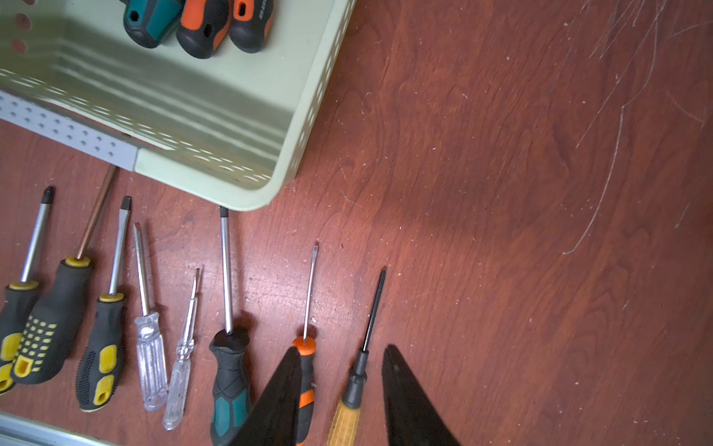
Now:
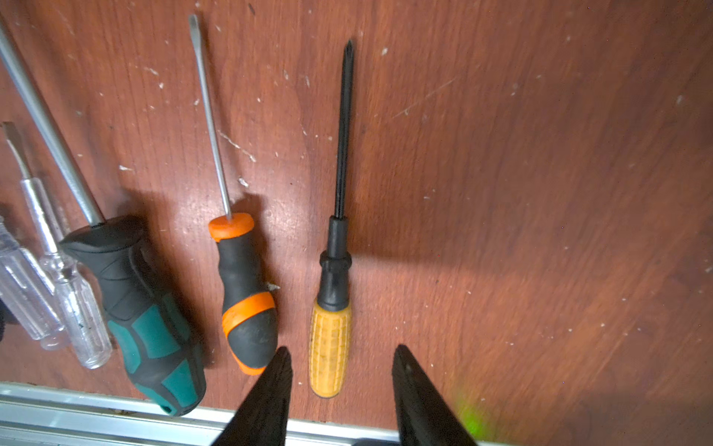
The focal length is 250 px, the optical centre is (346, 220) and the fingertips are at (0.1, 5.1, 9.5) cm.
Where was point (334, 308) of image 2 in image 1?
[352, 406]
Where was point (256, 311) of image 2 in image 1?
[307, 402]
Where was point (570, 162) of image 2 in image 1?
[484, 339]
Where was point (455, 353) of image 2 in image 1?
out of view
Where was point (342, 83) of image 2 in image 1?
[378, 284]
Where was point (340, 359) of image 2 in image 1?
[350, 443]
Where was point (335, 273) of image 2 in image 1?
[358, 384]
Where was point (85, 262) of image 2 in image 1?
[220, 358]
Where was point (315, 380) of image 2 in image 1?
out of view
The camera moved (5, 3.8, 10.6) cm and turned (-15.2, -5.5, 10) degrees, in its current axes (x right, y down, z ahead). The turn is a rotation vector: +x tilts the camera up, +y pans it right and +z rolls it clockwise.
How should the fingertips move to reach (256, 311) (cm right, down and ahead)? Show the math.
Same point in image 1: (307, 402)
Lens distortion: small
Without the rotation = (307, 402) rotated by (15.2, 5.5, -10) degrees = (357, 316)
Disparity in x = 357 − 256 = 101 px
Pixels from centre = 357 − 346 = 11 px
Depth = (focal length × move right − pixels from centre × move ahead) ÷ disparity = (250 × 5 − 11 × 10.6) ÷ 101 = (1250 − 116.6) ÷ 101 = 1133.4 ÷ 101 = 11.2 cm
Right of the camera ≈ -4.0 cm
Down from the camera ≈ 3.8 cm
Offset = (right, down, depth) − fingertips = (-4.0, 3.8, 11.2) − (0.1, 5.1, 9.5) = (-4.1, -1.3, 1.7) cm
Would the fingertips close on that exact spot? no
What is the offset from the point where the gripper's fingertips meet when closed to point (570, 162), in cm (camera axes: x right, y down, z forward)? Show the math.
Same point in image 1: (484, 339)
Lens distortion: small, but non-square pixels can throw off triangulation
Depth ≈ 11.1 cm
Right of the camera ≈ 10.0 cm
Down from the camera ≈ -2.4 cm
Offset = (right, down, depth) − fingertips = (10.0, -2.4, 11.1) − (0.1, 5.1, 9.5) = (9.9, -7.5, 1.6) cm
Would the fingertips close on that exact spot? no
